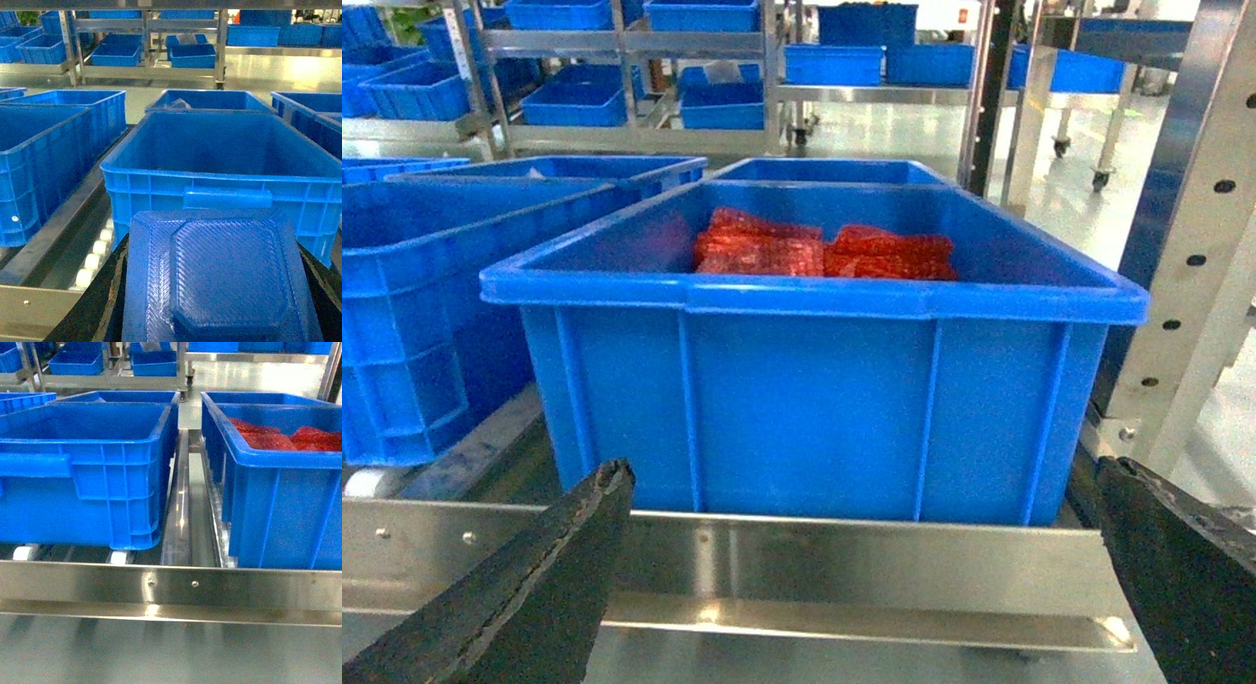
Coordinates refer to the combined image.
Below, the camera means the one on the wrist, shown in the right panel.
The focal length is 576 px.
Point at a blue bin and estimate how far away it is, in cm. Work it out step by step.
Location: (813, 371)
Edge pixels: (525, 327), (1103, 349)
Size in the image = sqrt((1103 - 525)^2 + (349 - 327)^2) = 578 px
Physical size ≈ 32.0 cm
Depth = focal length * physical size / size in the image = 576 * 32.0 / 578 = 31.9 cm
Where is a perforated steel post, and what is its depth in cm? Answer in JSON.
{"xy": [1199, 242], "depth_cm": 38.5}
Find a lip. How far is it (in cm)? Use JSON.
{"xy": [813, 298], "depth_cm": 29.3}
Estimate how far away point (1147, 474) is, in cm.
9.2
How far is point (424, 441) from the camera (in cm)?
42.1
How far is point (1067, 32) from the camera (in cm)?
85.2
